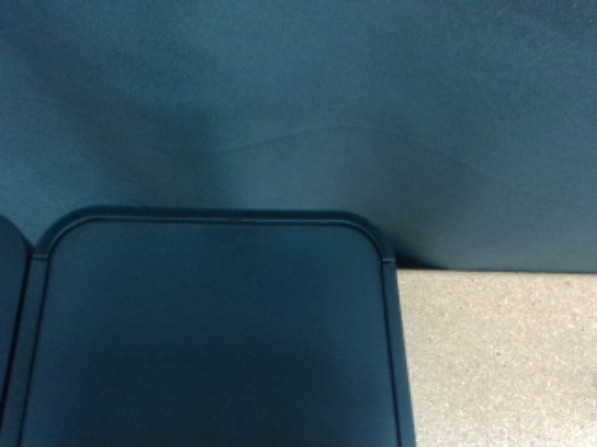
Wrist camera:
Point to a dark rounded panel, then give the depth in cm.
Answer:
(217, 336), 18.0 centimeters
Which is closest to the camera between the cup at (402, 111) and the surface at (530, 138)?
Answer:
I'd need a view that shows the cup, and this one doesn't.
